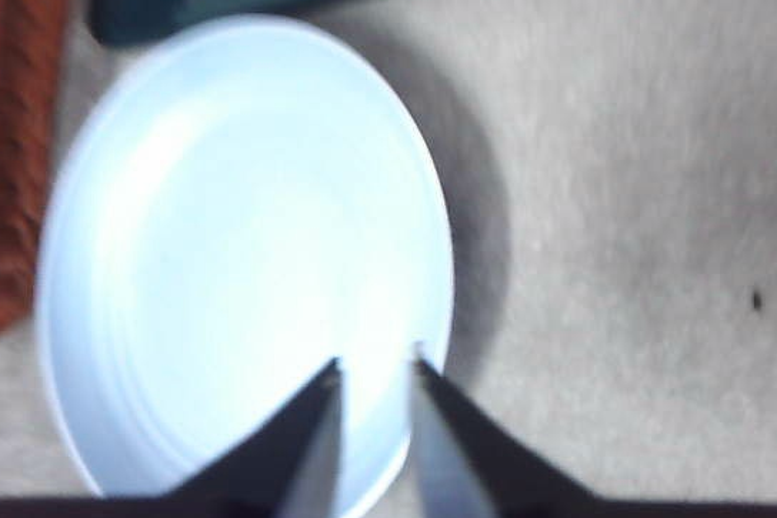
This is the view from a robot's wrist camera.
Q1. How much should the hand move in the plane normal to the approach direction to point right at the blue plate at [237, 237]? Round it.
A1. left by 6 centimetres, down by 2 centimetres

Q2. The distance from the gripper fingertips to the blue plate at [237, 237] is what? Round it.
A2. 16 centimetres

